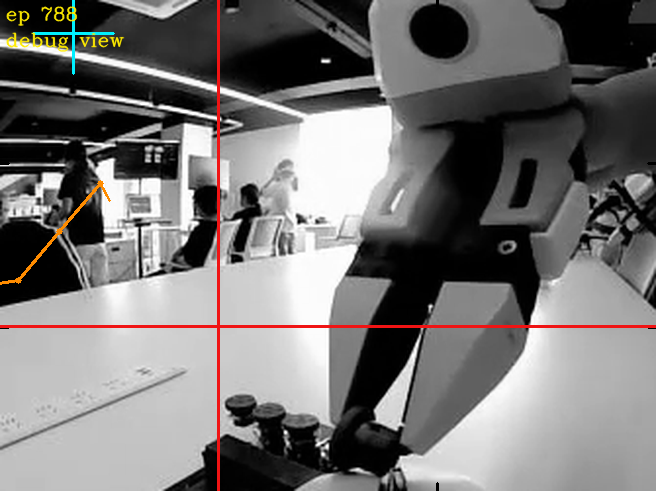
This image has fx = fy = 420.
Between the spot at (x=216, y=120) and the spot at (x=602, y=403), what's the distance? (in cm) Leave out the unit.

667.6

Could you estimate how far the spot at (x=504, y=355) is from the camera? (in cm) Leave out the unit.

9.9

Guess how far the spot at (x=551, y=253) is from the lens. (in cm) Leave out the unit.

10.7

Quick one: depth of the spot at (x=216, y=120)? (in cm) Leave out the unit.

625.9

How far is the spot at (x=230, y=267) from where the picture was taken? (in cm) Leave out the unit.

122.8

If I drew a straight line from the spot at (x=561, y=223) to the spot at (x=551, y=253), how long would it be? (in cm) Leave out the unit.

1.0

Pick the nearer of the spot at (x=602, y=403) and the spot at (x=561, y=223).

spot at (x=561, y=223)

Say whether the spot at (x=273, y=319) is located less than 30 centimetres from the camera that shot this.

No.

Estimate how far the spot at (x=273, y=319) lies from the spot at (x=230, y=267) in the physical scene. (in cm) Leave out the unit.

63.3

